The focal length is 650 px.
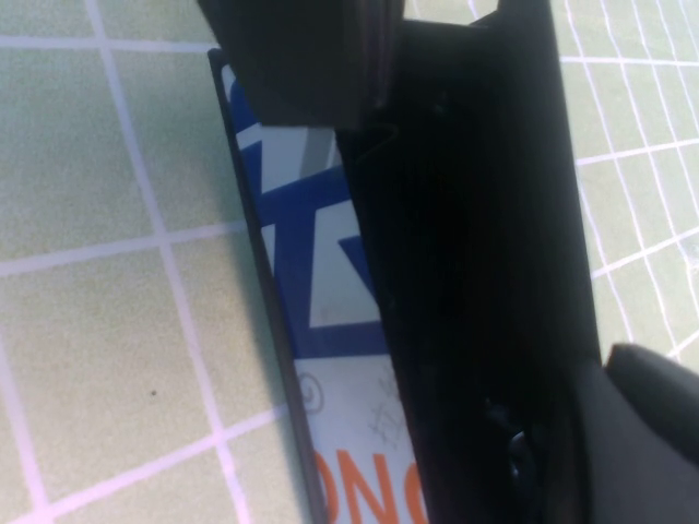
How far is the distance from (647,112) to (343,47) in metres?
0.32

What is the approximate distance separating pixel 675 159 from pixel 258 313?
29.2cm

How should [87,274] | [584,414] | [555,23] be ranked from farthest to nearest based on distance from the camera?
[555,23]
[87,274]
[584,414]

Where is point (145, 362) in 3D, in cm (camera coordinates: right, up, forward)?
(-4.2, -2.0, 14.3)

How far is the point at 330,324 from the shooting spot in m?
0.15

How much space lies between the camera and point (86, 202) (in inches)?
5.58

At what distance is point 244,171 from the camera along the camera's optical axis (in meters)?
0.17

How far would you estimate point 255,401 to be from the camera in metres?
0.16

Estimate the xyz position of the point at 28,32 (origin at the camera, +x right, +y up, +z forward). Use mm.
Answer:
(-67, 51, 142)

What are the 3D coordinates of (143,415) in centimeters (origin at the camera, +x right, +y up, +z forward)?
(-4.2, -3.1, 14.0)

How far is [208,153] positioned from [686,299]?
268 millimetres

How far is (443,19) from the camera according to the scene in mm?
245

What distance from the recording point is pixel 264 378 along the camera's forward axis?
0.529 feet

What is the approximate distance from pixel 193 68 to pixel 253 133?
25mm

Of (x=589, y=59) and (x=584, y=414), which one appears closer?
(x=584, y=414)

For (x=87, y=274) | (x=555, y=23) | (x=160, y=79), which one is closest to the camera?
(x=87, y=274)

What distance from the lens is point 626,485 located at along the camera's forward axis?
0.236 feet

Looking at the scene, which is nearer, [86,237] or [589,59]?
[86,237]

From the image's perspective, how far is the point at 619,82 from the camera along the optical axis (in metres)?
0.34

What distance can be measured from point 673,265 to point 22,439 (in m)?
0.31

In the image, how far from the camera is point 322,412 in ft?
0.51

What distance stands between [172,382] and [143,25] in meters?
0.09

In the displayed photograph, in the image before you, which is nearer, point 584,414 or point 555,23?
point 584,414
